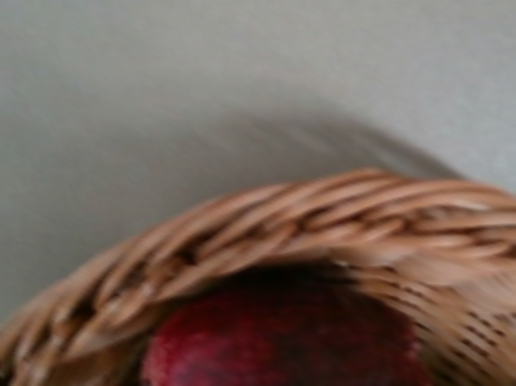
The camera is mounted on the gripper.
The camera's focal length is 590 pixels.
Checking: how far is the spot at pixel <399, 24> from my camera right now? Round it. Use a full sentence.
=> Measured from the camera, the spot at pixel <399, 24> is 7 inches away.
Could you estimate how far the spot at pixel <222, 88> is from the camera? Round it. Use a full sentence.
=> In this image, the depth of the spot at pixel <222, 88> is roughly 7 inches.
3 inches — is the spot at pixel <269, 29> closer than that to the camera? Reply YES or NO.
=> NO
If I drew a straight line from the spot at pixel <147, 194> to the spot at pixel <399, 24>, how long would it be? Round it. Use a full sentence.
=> A string stretched from the spot at pixel <147, 194> to the spot at pixel <399, 24> would measure 4 inches.
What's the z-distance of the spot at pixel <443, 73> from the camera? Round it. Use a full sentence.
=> Seen from the camera, the spot at pixel <443, 73> lies at a depth of 7 inches.
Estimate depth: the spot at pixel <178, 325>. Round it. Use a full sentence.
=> The spot at pixel <178, 325> appears at a camera distance of 6 inches.
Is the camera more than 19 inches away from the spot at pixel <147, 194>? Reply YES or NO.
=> NO
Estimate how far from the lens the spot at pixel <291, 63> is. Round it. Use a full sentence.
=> Relative to the camera, the spot at pixel <291, 63> sits at a depth of 7 inches.
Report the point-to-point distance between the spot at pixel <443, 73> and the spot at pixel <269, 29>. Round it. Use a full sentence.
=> As the crow flies, the spot at pixel <443, 73> to the spot at pixel <269, 29> is 2 inches.
